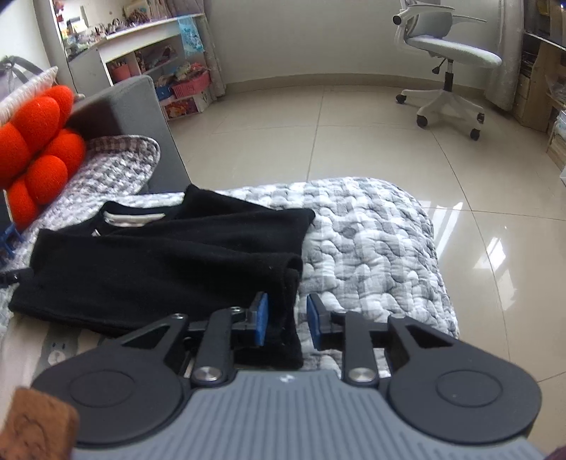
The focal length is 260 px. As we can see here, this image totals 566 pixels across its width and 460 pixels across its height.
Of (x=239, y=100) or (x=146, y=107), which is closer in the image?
(x=146, y=107)

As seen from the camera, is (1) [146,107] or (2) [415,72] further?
(2) [415,72]

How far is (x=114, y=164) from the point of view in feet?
1.662

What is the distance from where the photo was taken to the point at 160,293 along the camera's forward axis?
0.196 m

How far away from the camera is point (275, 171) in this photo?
103.3cm

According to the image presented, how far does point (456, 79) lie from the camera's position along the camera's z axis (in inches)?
54.30

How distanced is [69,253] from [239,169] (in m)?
0.891

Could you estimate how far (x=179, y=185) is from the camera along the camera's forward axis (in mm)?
770

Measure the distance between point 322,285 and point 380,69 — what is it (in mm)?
1932

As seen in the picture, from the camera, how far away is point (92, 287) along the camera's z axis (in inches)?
8.30

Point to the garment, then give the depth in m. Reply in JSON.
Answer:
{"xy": [159, 265], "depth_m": 0.217}

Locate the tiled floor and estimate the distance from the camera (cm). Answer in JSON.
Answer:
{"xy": [353, 133], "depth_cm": 115.6}

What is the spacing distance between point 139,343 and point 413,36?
1526 mm

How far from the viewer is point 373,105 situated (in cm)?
136.5

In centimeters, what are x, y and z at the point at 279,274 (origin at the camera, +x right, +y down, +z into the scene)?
(-0.3, 2.6, 17.3)

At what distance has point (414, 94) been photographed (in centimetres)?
127.8

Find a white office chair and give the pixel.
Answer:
[449,59]

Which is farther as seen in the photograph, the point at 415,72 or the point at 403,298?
the point at 415,72

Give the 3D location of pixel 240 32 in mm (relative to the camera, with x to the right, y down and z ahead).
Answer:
(-314, -1455, 1467)

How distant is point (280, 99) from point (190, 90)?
24.80 inches
